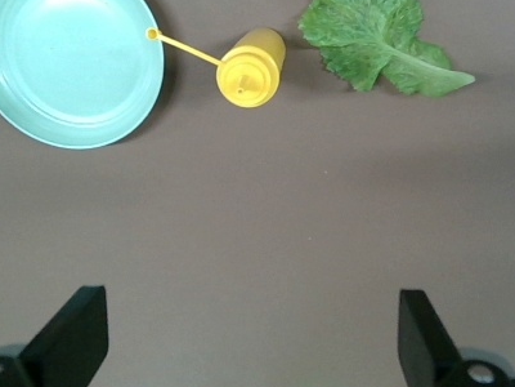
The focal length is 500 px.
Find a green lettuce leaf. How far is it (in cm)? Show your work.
Location: (371, 27)
Edge pixels: (334, 73), (423, 13)
Span in the image = sqrt((423 - 334)^2 + (73 - 13)^2) = 107 px
True span ≈ 10.5 cm
Distance from the camera = focal length * true span / span in the image = 500 * 10.5 / 107 = 49.1 cm
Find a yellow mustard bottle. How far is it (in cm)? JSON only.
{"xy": [252, 66], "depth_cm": 36.5}
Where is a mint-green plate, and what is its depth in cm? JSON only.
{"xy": [67, 50], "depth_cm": 51.7}
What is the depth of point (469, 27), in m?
0.496
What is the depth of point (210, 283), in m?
0.592
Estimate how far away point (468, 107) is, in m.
0.519
